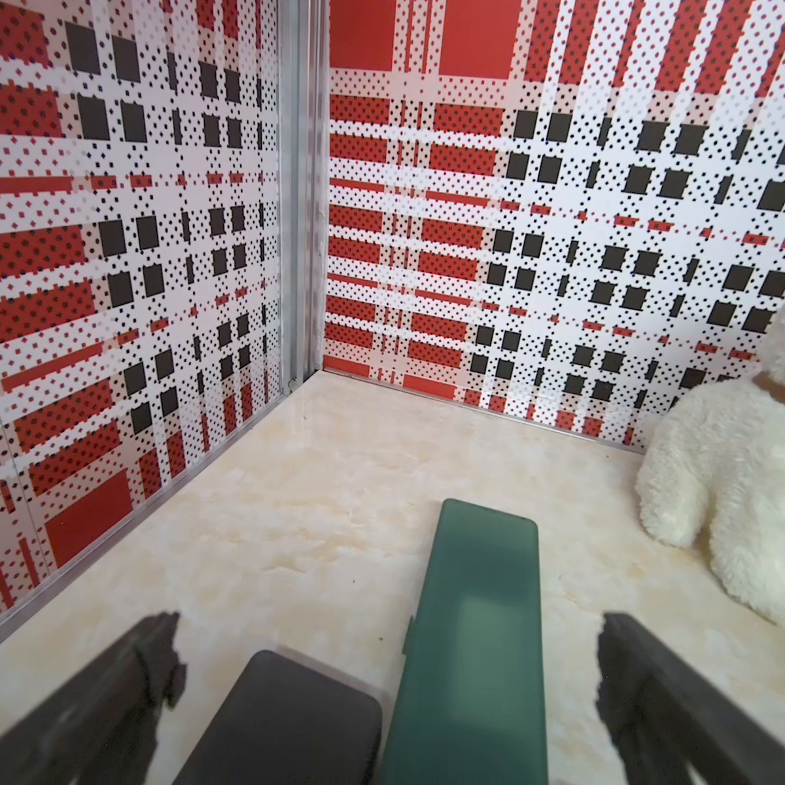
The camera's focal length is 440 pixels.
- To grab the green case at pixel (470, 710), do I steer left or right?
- Right.
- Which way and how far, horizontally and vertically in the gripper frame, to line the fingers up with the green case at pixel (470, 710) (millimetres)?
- Right 41 millimeters, down 131 millimeters.
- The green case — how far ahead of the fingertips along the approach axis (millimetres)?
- 58 millimeters.
